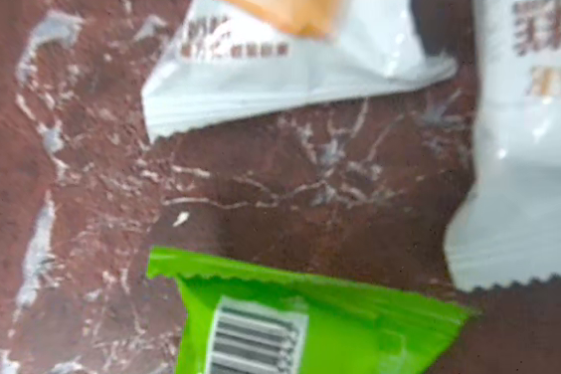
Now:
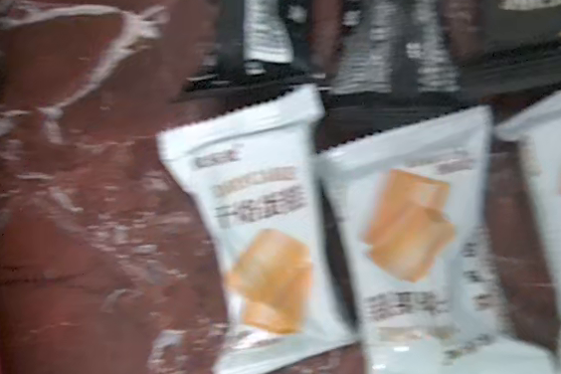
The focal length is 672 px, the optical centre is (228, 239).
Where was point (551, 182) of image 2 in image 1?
out of view
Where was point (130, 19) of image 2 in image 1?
out of view
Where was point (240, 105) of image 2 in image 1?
out of view
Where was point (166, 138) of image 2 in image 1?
out of view
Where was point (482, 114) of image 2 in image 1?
out of view
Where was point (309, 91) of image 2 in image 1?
out of view
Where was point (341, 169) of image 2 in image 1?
out of view
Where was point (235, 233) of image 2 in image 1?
out of view
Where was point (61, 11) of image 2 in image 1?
out of view
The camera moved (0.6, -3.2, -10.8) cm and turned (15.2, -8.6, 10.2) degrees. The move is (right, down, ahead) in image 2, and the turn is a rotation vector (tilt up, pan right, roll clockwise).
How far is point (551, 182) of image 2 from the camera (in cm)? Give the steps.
Same point in image 1: out of view, so can't triangulate
Estimated depth ≈ 19.8 cm
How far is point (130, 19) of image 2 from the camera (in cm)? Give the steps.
Same point in image 1: out of view, so can't triangulate
Estimated depth ≈ 27.2 cm
